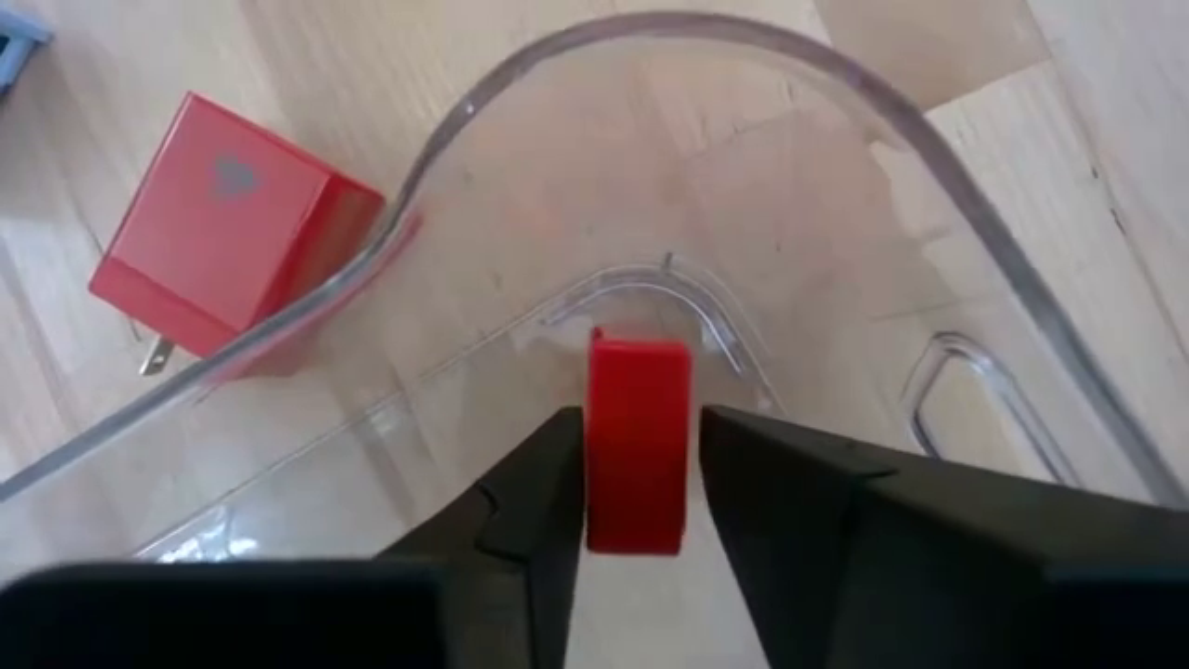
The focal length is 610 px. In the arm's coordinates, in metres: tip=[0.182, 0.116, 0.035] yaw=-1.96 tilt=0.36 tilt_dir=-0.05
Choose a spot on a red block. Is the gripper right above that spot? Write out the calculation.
Red block: pixel (638, 441)
Spot straight below the gripper: (649, 435)
Offset right in the image ≈ -0.001 m
Offset up in the image ≈ 0.003 m
Image right, in the arm's axes = (cos(yaw), sin(yaw)) = (cos(-1.96), sin(-1.96)) = (-0.379, -0.925)
Image up, in the arm's axes = (-sin(yaw), cos(yaw)) = (0.925, -0.379)
Move = offset right × image right + offset up × image up = -0.001 × (-0.379, -0.925) + 0.003 × (0.925, -0.379) = (0.003, 0.000) m
New position = tip + move = (0.182, 0.116) + (0.003, 0.000) = (0.185, 0.116) m
Length of the move = √(0.003² + 0.000²) = 0.003 m
Lined up (within 0.02 m)? 0.003 < 0.02, so yes
